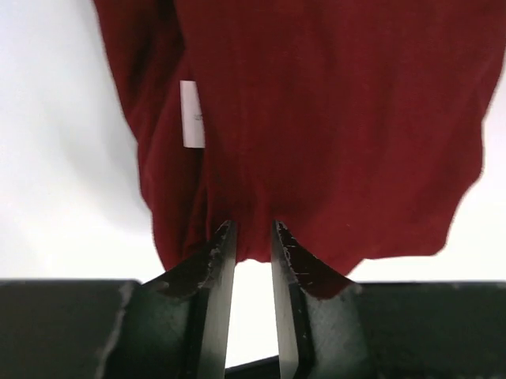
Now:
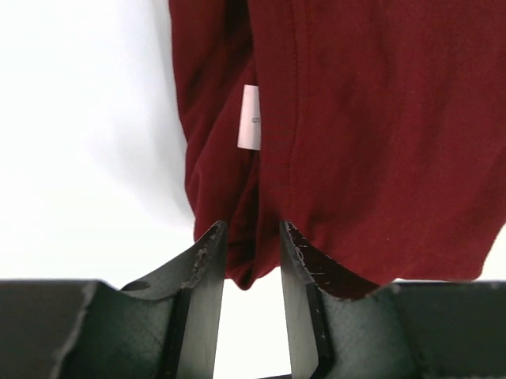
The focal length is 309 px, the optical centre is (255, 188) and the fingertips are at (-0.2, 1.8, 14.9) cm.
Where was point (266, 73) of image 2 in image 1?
[202, 66]
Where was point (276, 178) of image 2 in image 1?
[227, 174]
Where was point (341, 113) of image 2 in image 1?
[285, 104]
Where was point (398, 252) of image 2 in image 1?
[362, 235]
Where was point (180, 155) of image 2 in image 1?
[131, 154]
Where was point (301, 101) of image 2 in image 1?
[242, 94]
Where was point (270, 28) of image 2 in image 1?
[203, 17]
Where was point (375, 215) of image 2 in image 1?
[334, 202]
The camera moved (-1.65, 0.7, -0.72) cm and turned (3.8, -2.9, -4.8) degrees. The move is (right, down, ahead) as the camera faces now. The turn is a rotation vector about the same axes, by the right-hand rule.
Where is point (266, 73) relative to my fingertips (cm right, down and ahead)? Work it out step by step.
In image 1: (202, 66)
Lens distortion: small
Without the rotation = (202, 66) rotated by (-3.8, 2.9, 4.8) degrees = (228, 87)
Disparity in x = 228 - 266 = -38 px
Pixels from centre = 228 - 255 = -27 px
Depth = (focal length * move right - pixels from centre * move ahead) / disparity = (309 * (-1.65) - (-27) * (-0.72)) / (-38) = (-509.85 - 19.44) / (-38) = -529.29 / (-38) = 13.9 cm
Right of the camera = (x - centre x) * depth / focal length = (266 - 255) * 13.9 / 309 = 0.5 cm
Down from the camera = (y - centre y) * depth / focal length = (73 - 188) * 13.9 / 309 = -5.2 cm
From the fingertips = (right, down, depth) - fingertips = (0.5, -5.2, 13.9) - (-0.2, 1.8, 14.9) = (0.7, -7.0, -1.0) cm
Between the fingers? no
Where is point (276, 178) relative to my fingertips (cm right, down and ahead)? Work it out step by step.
In image 1: (227, 174)
Lens distortion: small
Without the rotation = (227, 174) rotated by (-3.8, 2.9, 4.8) degrees = (243, 193)
Disparity in x = 243 - 276 = -33 px
Pixels from centre = 243 - 255 = -12 px
Depth = (focal length * move right - pixels from centre * move ahead) / disparity = (309 * (-1.65) - (-12) * (-0.72)) / (-33) = (-509.85 - 8.64) / (-33) = -518.49 / (-33) = 15.7 cm
Right of the camera = (x - centre x) * depth / focal length = (276 - 255) * 15.7 / 309 = 1.1 cm
Down from the camera = (y - centre y) * depth / focal length = (178 - 188) * 15.7 / 309 = -0.5 cm
From the fingertips = (right, down, depth) - fingertips = (1.1, -0.5, 15.7) - (-0.2, 1.8, 14.9) = (1.3, -2.3, 0.8) cm
Between the fingers? no
